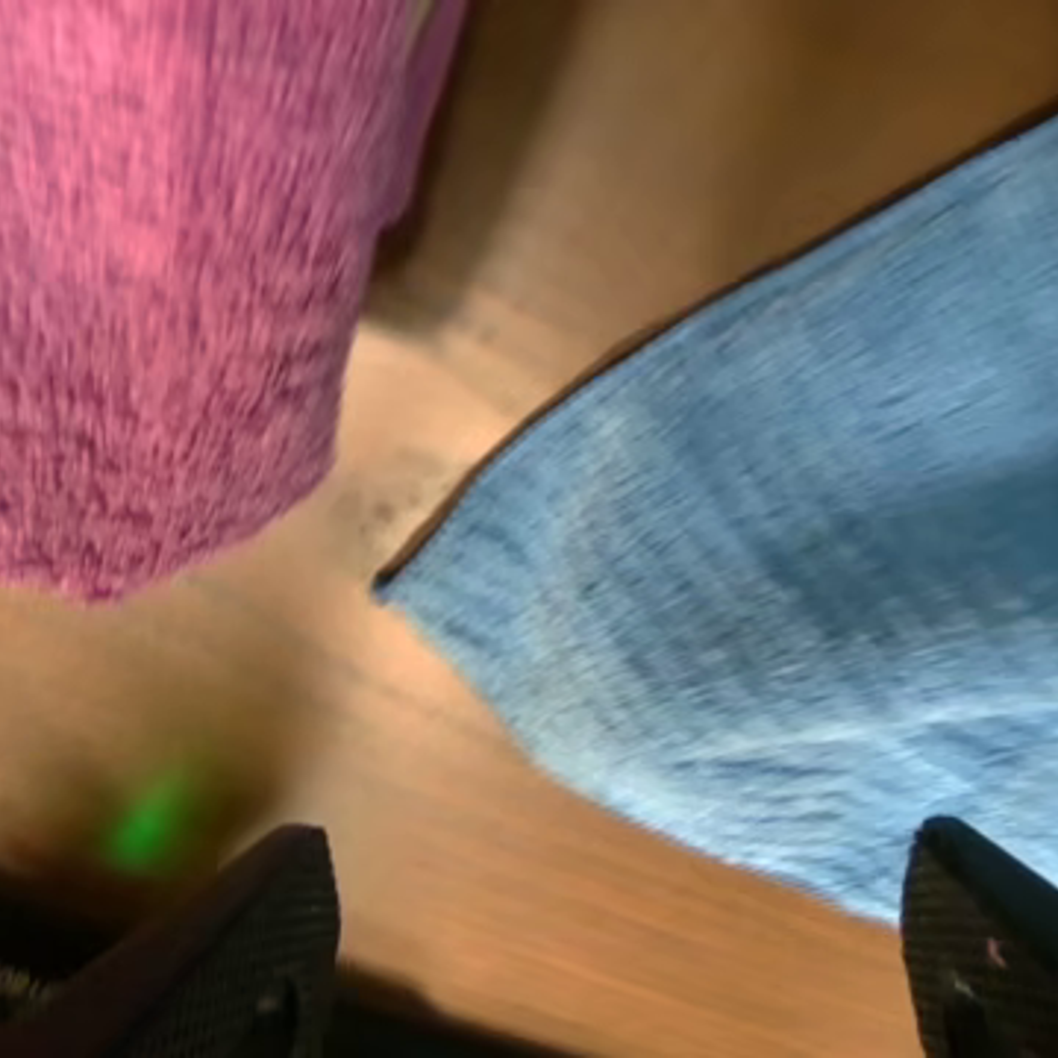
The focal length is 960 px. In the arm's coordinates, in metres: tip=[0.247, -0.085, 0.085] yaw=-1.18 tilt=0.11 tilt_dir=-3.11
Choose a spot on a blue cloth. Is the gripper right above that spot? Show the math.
Blue cloth: pixel (1021, 539)
Where the gripper would land: (617, 434)
Offset right in the image ≈ 0.077 m
Offset up in the image ≈ -0.016 m
Image right, in the arm's axes = (cos(yaw), sin(yaw)) = (cos(-1.18), sin(-1.18)) = (0.381, -0.925)
Image up, in the arm's axes = (-sin(yaw), cos(yaw)) = (0.925, 0.381)
Move = offset right × image right + offset up × image up = 0.077 × (0.381, -0.925) + (-0.016) × (0.925, 0.381) = (0.015, -0.077) m
Goal = tip + move = (0.247, -0.085) + (0.015, -0.077) = (0.262, -0.162) m
Distance to move = √(0.015² + (-0.077)²) = 0.078 m
Lined up (within 0.02 m)? 0.078 ≥ 0.02, so no
